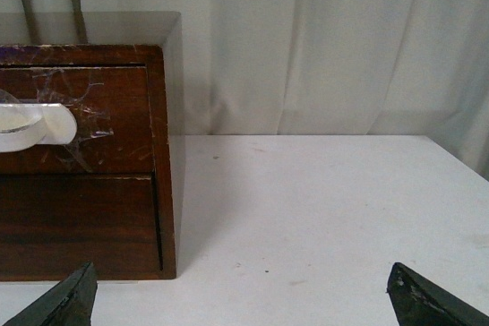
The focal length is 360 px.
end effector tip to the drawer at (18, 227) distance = 26.3 centimeters
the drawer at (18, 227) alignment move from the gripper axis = left by 16.9 centimeters / down by 10.9 centimeters
